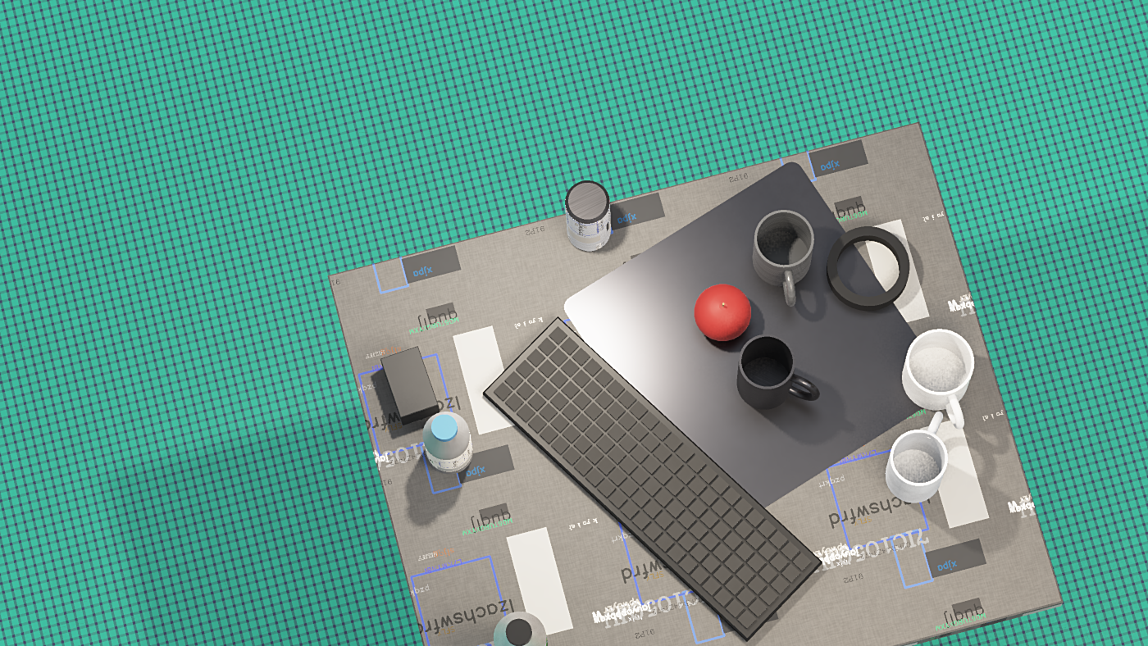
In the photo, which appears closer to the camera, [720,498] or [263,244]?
[720,498]

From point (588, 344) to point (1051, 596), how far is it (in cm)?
62.6

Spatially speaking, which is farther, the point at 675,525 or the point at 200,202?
the point at 200,202

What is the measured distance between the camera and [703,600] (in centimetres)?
468.7

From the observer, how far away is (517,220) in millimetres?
5766

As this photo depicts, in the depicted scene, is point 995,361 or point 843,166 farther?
point 995,361

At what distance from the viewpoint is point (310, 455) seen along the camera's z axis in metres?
5.687

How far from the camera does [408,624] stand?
5625 millimetres

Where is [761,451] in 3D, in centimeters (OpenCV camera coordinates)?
(22.3, 15.3, 473.4)

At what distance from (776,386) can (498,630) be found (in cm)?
43.3

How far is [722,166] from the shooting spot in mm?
5780

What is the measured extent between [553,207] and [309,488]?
0.542 metres

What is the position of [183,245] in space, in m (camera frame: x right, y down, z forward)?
(-0.567, -0.112, 5.766)

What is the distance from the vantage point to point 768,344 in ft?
15.401

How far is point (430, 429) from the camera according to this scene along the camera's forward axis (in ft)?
15.188

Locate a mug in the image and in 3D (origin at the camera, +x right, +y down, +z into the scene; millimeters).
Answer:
[939,372], at (437, 59, 4749)

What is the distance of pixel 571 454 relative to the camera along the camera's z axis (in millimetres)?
4720

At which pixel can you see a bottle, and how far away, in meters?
(448,443), 4.623 meters

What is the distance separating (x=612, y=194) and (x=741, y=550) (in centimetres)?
118.5
